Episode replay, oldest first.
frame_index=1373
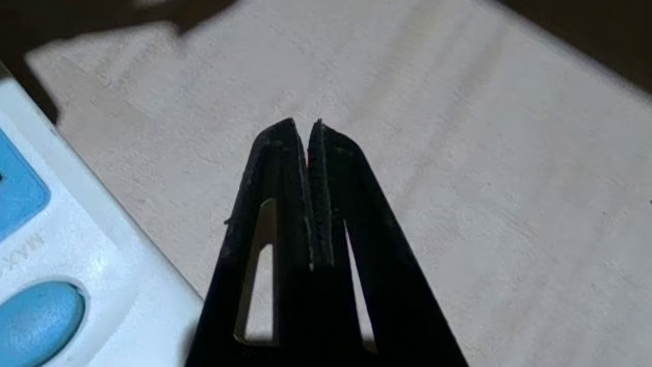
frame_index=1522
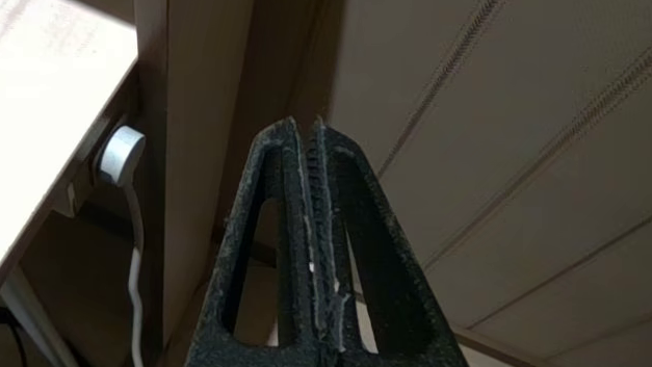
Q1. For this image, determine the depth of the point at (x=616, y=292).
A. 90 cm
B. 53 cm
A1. A

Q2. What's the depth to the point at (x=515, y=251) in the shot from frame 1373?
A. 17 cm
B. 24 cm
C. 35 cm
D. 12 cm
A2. A

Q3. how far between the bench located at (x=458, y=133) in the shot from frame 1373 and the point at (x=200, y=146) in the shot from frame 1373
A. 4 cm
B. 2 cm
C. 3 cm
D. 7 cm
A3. D

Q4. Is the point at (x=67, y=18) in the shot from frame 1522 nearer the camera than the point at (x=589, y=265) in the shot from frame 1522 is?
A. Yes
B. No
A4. A

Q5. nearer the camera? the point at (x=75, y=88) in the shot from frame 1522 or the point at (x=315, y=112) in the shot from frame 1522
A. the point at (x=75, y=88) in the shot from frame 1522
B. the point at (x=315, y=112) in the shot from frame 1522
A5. A

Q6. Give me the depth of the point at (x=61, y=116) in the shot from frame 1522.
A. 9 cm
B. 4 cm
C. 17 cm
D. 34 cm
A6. D

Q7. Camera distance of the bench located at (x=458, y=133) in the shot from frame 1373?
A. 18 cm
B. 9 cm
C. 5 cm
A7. A

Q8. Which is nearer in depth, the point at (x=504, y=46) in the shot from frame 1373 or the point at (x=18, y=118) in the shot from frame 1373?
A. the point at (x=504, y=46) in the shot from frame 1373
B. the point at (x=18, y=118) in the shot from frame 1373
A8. B

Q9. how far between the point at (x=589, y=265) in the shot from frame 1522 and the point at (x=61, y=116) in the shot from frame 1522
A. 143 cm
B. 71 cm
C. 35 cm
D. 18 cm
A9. B

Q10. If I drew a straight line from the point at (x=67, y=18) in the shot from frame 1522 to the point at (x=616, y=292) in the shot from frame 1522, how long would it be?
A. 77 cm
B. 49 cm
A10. A

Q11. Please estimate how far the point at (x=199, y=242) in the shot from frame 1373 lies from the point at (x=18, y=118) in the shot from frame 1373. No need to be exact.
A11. 5 cm

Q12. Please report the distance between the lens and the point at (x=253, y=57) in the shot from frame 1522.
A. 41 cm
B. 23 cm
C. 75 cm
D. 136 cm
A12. C

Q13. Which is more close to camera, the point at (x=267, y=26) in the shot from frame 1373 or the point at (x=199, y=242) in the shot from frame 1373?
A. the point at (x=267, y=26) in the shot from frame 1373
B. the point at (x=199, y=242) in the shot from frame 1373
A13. B

